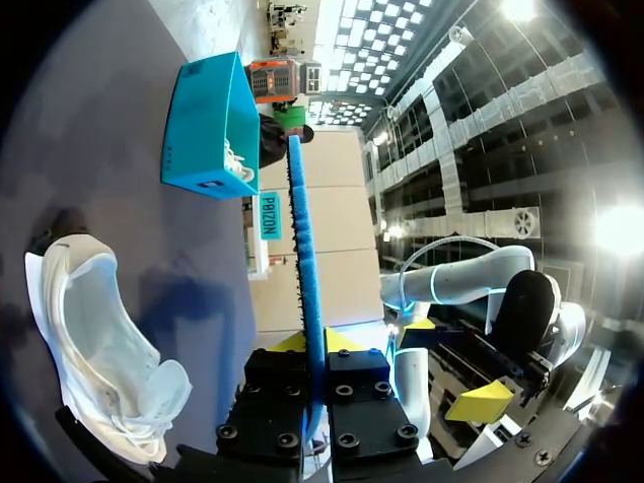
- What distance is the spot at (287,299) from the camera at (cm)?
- It's 216.6 centimeters away.
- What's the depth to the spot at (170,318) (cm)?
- Around 31.8 centimeters.
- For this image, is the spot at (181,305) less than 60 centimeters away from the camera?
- Yes.
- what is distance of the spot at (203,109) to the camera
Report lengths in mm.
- 308 millimeters or so.
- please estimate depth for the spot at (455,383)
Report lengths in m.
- 3.725 meters from the camera.
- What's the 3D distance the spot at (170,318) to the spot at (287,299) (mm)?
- About 1907 millimeters, straight-line.
